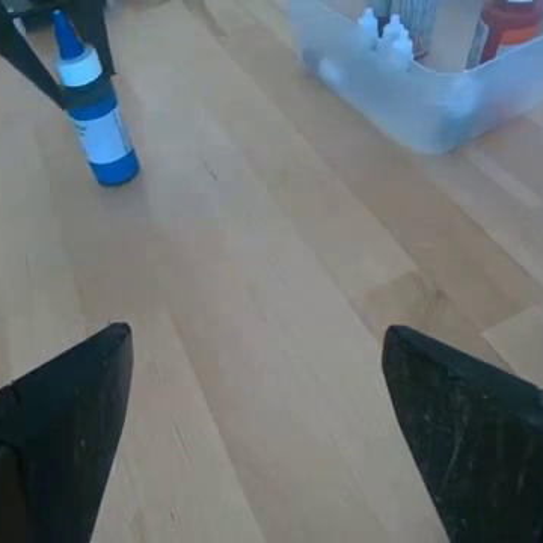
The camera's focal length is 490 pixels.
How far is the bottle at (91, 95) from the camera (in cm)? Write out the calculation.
Physical span ≈ 2.9 cm
Edge pixels: (69, 103), (112, 89)
Apparent span = √((112 − 69)² + (103 − 89)²) = 45 px
Distance from the camera = focal length × physical span / apparent span = 490 × 2.9 / 45 = 31.6 cm
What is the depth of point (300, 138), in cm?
36.1
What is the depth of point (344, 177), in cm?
32.9
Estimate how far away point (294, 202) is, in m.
0.321
